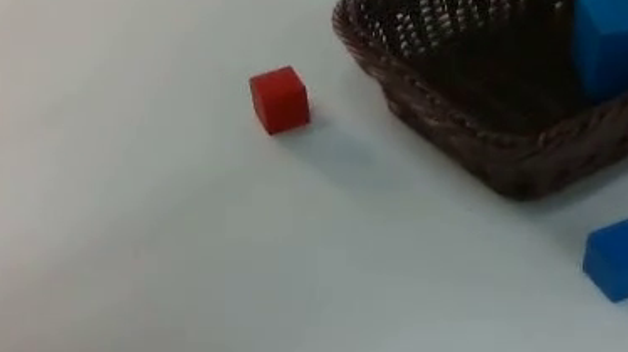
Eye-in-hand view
> Is it wrong to say that the small blue block at pixel column 625, row 262 sits left of the small red block at pixel column 277, row 91 from the camera's point of view?
yes
> If a zoomed-in crop is centered on the small red block at pixel column 277, row 91 and I want it on the small blue block at pixel column 625, row 262 instead, which way do I slide the crop, right or left?
right
